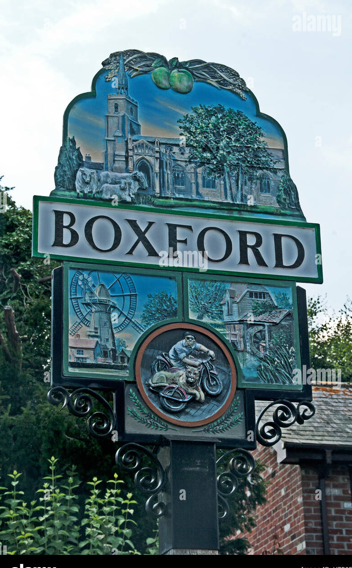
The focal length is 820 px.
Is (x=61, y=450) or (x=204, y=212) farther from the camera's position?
(x=61, y=450)

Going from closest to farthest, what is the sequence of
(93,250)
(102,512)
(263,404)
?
(93,250) → (102,512) → (263,404)

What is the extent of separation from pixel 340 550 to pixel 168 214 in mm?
5807

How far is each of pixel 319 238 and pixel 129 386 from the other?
2.56 metres

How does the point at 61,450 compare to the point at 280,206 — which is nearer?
the point at 280,206

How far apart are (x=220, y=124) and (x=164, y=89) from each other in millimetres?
683

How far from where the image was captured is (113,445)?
1130 cm

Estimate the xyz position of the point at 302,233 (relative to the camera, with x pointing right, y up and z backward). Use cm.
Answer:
(129, 52, -833)

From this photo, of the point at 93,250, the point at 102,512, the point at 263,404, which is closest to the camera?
the point at 93,250

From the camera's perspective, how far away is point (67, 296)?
7388 mm

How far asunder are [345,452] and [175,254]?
199 inches

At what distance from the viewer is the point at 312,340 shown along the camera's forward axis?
30060 millimetres

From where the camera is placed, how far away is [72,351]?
7190 millimetres

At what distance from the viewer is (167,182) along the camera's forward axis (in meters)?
8.08

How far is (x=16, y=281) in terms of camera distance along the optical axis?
1623 cm

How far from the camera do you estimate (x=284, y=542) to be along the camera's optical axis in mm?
11892

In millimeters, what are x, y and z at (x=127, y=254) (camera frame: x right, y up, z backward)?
(-455, 276, -7718)

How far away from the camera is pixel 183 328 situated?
7.61m

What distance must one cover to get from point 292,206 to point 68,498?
372 centimetres

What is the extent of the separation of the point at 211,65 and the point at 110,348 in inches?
130

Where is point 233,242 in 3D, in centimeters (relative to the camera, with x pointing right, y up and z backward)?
(57, 41, -809)

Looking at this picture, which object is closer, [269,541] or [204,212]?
[204,212]

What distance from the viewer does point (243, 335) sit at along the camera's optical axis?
7805mm
